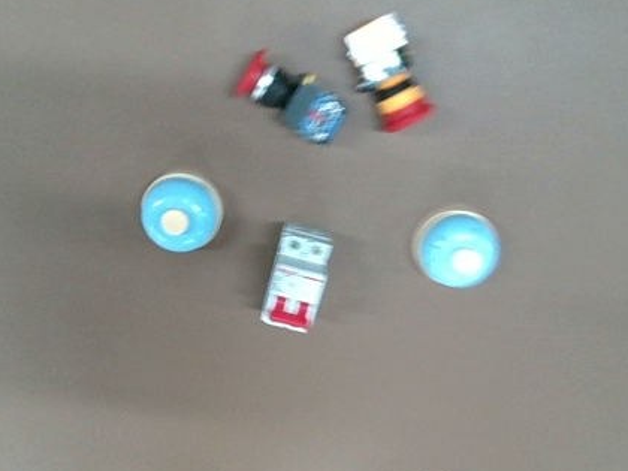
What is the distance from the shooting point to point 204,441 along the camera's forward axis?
1.765ft

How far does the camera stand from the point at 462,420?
1.748ft

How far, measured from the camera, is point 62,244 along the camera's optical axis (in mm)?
480

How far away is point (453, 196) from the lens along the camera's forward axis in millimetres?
472

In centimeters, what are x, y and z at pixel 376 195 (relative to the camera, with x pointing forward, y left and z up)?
(47.1, -4.9, 3.2)

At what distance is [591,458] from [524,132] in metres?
0.321

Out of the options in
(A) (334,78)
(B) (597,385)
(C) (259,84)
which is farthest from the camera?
(B) (597,385)

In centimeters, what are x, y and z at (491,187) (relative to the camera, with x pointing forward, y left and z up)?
(47.0, -14.0, 3.7)

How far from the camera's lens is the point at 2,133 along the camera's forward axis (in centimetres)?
45.3

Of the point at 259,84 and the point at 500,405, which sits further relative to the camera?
the point at 500,405

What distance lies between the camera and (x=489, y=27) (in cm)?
43.6

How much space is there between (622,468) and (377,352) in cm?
27.1

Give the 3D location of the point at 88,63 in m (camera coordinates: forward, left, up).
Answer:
(0.439, 0.170, 0.130)

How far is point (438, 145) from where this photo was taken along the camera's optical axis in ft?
1.510

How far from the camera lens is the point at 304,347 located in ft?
1.673

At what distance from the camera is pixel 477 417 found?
0.532 metres

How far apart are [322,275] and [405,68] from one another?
15.9cm

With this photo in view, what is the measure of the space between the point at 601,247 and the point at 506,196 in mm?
94

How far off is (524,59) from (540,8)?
0.035 m

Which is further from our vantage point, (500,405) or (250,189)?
(500,405)

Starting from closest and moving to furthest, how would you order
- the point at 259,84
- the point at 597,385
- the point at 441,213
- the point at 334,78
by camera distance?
the point at 259,84
the point at 334,78
the point at 441,213
the point at 597,385

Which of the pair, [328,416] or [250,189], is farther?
[328,416]

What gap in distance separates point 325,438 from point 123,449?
197 mm
